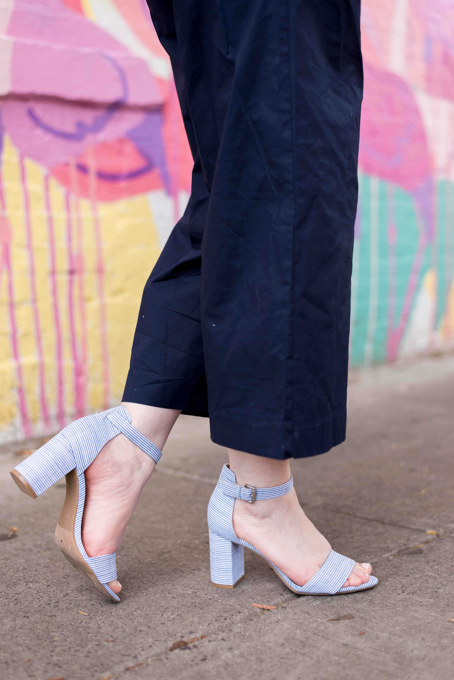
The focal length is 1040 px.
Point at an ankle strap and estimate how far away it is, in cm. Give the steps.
Position in the image: (253, 491)
Endpoints: (221, 490), (288, 491)
Size in the image = sqrt((288 - 221)^2 + (491 - 490)^2) = 67 px
Real size: about 8.6 cm
Depth = focal length * real size / size in the image = 1040 * 8.6 / 67 = 133.5 cm
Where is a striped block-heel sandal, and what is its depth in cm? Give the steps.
Position in the image: (73, 467)
Endpoints: (76, 568), (81, 418)
Size in the image = sqrt((81 - 76)^2 + (568 - 418)^2) = 150 px
Real size: about 18.8 cm
Depth = focal length * real size / size in the image = 1040 * 18.8 / 150 = 130.3 cm
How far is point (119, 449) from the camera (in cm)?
133.4
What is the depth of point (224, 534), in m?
1.37
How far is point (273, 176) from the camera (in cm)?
123.1
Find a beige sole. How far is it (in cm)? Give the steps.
Position in the image: (66, 526)
Endpoints: (16, 470), (113, 601)
Size in the image = sqrt((113 - 16)^2 + (601 - 470)^2) = 163 px
Real size: about 20.4 cm
Depth = focal length * real size / size in the image = 1040 * 20.4 / 163 = 130.2 cm
